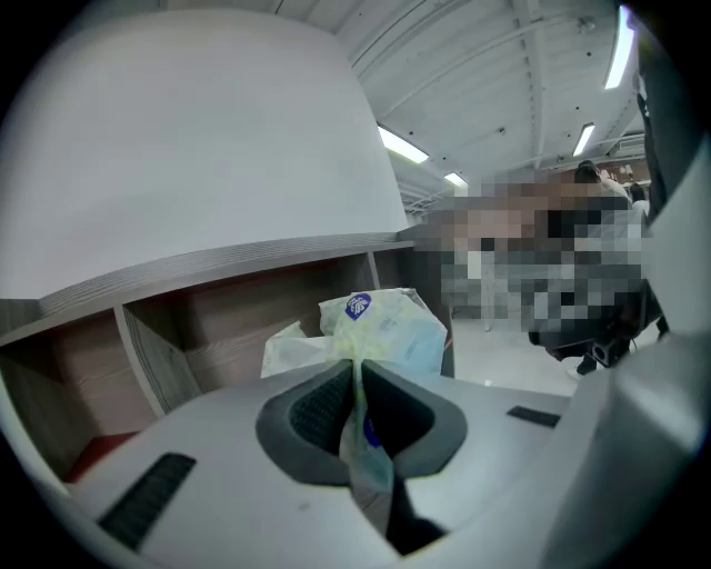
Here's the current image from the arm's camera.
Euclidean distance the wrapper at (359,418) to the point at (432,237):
424 millimetres
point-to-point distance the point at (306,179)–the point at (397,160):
3124 millimetres
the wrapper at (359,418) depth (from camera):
99 millimetres
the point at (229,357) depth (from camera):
227 millimetres
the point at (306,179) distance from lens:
335 millimetres
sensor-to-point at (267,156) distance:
280 millimetres
